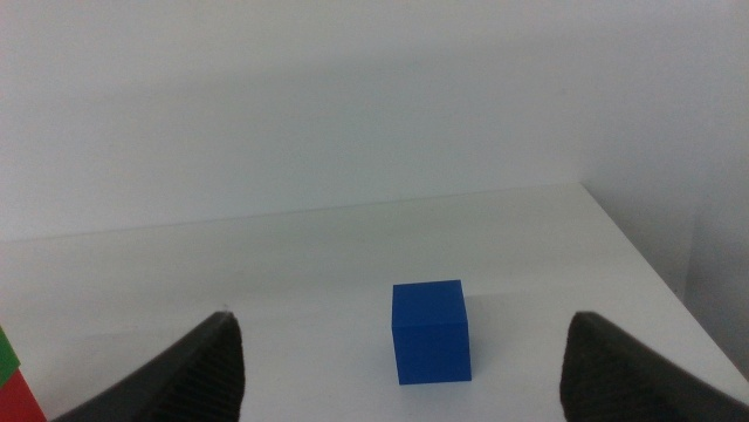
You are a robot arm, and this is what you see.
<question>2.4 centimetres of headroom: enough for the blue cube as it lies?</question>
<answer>no</answer>
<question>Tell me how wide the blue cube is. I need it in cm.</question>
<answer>4.8 centimetres</answer>
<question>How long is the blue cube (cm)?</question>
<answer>6.7 centimetres</answer>
